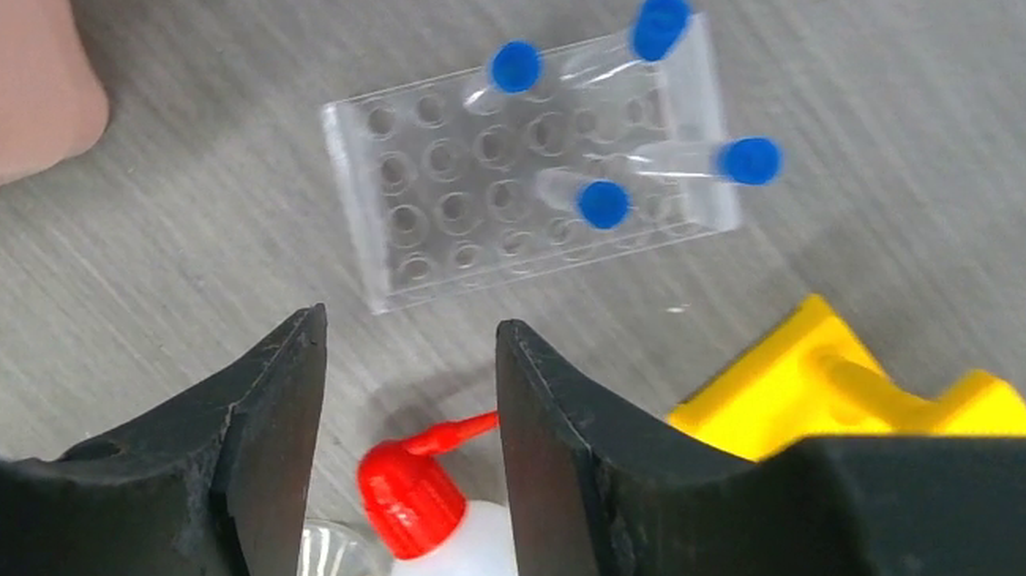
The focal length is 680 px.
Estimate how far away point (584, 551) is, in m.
0.065
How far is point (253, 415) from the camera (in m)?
0.088
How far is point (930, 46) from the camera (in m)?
0.263
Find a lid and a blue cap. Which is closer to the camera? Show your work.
Lid: at (406, 486), depth ≈ 24.6 cm
Blue cap: at (662, 19), depth ≈ 17.2 cm
Comparison: 17.2 < 24.6
Closer to the camera: blue cap
